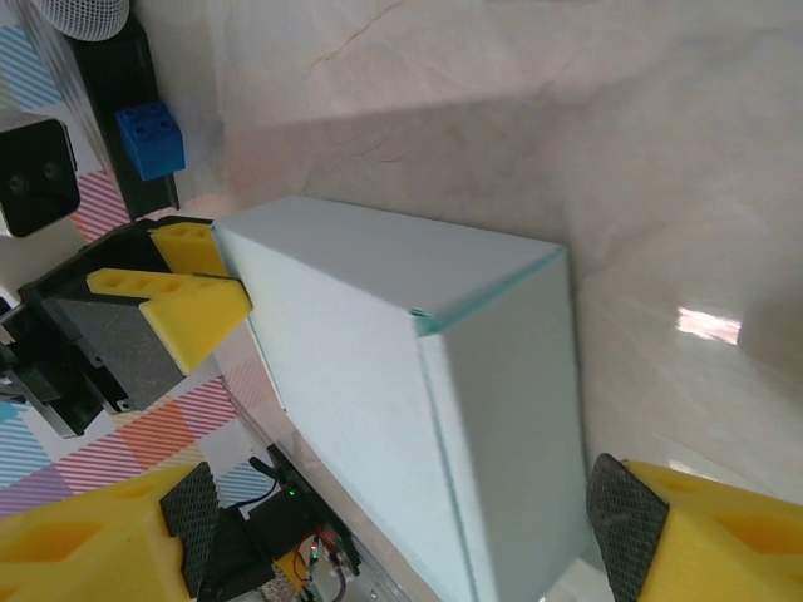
end effector to the paper box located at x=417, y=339 axial = 1.8 centimetres
fingertip distance (the small blue cube) = 32.5 centimetres
the paper box left-right offset from the fingertips = right by 0.3 centimetres
